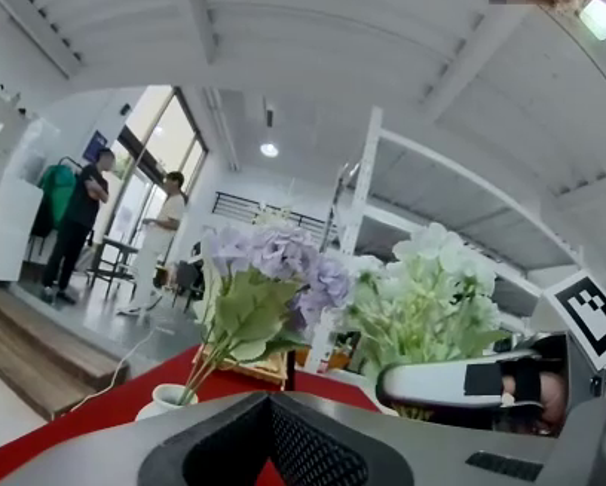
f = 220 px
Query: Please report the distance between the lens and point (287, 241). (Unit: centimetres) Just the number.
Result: 14
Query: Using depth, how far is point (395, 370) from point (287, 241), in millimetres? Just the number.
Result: 111
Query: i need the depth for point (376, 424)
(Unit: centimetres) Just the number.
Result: 7
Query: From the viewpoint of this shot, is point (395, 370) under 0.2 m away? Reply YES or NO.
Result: YES
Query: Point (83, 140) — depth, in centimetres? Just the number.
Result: 209
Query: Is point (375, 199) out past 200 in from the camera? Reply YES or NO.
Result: NO
